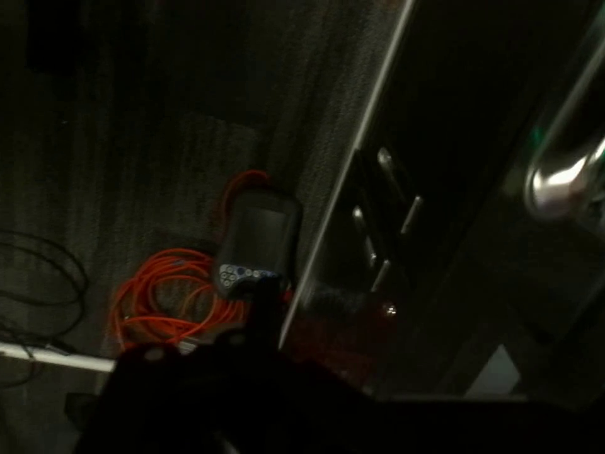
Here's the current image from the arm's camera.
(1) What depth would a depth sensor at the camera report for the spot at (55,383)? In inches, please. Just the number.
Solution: 52
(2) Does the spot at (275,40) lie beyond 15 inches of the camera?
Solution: Yes.
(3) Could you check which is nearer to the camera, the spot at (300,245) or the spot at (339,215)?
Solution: spot at (339,215)
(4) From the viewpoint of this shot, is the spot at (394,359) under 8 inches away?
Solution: No.
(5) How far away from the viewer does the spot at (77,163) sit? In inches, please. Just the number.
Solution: 40
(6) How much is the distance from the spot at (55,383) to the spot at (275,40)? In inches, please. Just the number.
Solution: 44
